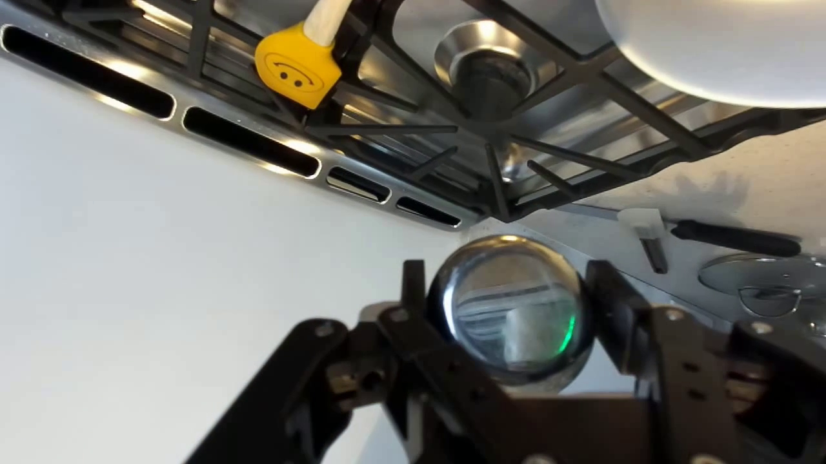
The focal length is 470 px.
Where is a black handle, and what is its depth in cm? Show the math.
Location: (741, 239)
Edges: (673, 228), (800, 249)
Span in the image = sqrt((800 - 673)**2 + (249 - 228)**2) = 129 px
True span ~ 14.7 cm
Depth = focal length * true span / span in the image = 470 * 14.7 / 129 = 53.6 cm
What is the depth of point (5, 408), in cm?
44.8
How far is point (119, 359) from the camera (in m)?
0.489
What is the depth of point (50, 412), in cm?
46.2
